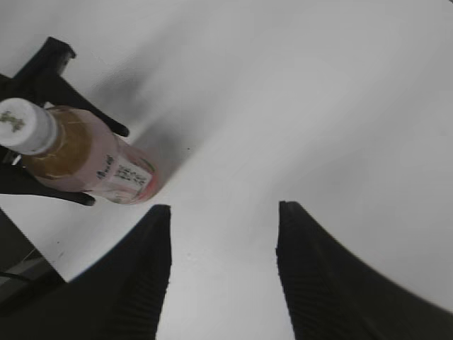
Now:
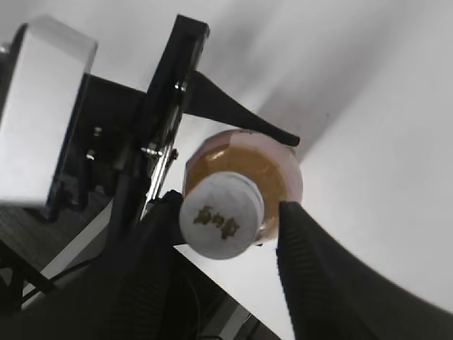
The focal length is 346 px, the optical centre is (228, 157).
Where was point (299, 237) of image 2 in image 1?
on the gripper
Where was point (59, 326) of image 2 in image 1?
on the gripper
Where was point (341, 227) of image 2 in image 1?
[188, 240]
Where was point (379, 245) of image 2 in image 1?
[216, 258]
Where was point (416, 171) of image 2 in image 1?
[246, 196]
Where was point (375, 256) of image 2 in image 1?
[213, 267]
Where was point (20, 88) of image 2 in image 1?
out of view
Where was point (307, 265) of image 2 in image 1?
on the gripper
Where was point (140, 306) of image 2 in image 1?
on the gripper
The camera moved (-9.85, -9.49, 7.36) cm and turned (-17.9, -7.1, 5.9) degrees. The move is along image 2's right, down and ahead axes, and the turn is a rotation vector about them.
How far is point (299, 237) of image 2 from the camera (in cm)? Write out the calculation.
Same point in image 1: it moves with the camera, so can't triangulate
Depth by eye ~ 9.3 cm
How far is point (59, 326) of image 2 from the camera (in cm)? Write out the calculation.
Same point in image 1: it moves with the camera, so can't triangulate
Depth by eye ~ 5.8 cm
